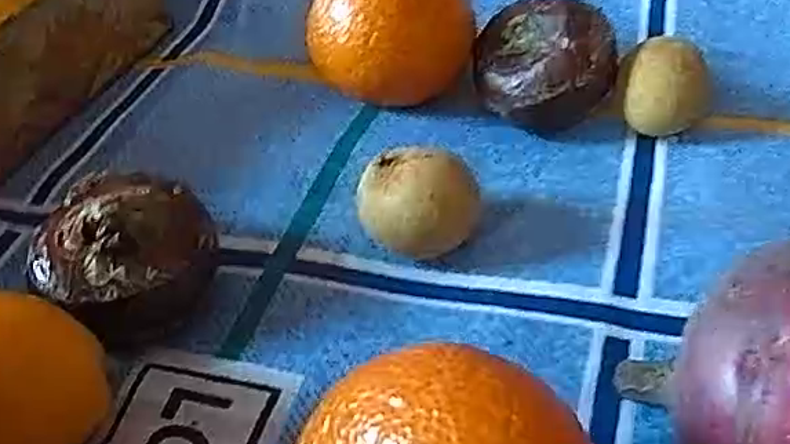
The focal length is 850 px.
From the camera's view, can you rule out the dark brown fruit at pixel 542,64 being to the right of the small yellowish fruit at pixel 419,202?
No.

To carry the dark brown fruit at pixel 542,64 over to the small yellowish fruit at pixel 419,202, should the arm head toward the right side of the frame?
No.

